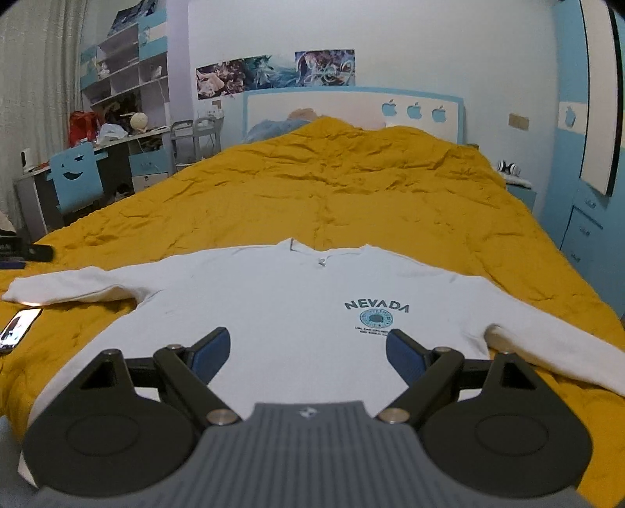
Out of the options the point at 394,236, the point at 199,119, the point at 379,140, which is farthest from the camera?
the point at 199,119

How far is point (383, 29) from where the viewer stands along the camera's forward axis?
4.807 ft

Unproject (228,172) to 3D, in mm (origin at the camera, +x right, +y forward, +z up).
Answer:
(-361, 1232, 406)

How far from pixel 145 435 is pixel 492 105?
2267mm

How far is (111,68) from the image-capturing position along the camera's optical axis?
1754 mm

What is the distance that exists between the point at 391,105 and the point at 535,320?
1.791m

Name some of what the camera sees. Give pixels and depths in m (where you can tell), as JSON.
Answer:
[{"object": "sweatshirt", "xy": [274, 305], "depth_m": 0.436}, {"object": "headboard", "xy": [352, 106], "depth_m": 1.778}, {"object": "bedspread", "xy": [332, 188], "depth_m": 1.001}, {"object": "phone", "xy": [18, 326]}]

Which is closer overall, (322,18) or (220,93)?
(322,18)

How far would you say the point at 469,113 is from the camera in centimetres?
160.1

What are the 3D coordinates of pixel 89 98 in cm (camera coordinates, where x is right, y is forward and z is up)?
(-224.1, 197.6, 168.3)

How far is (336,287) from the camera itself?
0.485m

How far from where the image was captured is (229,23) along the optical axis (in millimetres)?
1644

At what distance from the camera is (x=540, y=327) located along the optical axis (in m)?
0.322

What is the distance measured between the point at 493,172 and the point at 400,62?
1.014 metres

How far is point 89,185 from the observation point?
1595 millimetres

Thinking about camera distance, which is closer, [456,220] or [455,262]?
[455,262]

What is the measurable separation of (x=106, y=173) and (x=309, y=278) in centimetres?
260.2

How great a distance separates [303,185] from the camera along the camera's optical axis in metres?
1.078
